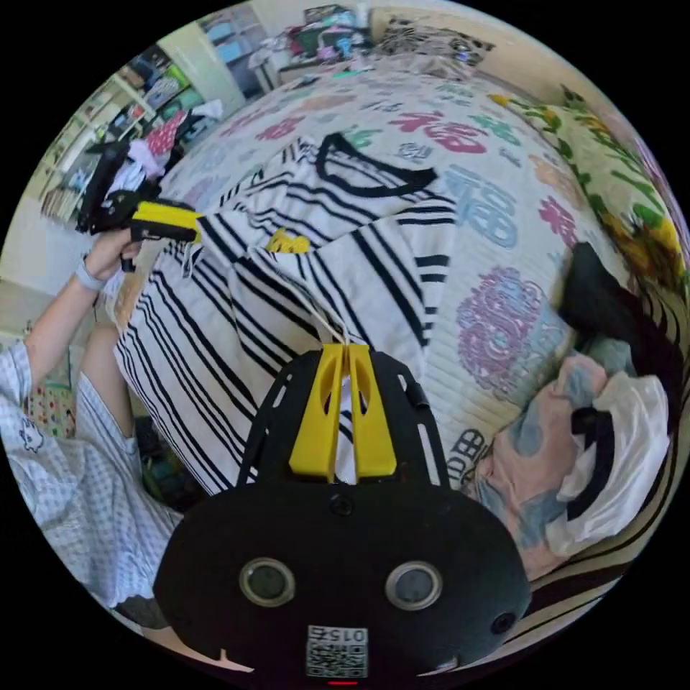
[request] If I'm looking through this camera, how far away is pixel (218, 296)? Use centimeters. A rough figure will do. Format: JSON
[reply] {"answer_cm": 24}
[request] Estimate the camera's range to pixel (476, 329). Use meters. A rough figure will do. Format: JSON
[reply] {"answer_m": 0.19}
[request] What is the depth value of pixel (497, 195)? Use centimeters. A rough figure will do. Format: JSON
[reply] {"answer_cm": 19}
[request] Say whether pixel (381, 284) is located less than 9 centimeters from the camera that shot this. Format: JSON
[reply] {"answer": false}
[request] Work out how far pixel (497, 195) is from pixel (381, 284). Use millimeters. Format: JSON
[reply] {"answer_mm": 238}
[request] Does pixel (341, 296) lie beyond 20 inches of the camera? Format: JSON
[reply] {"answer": false}
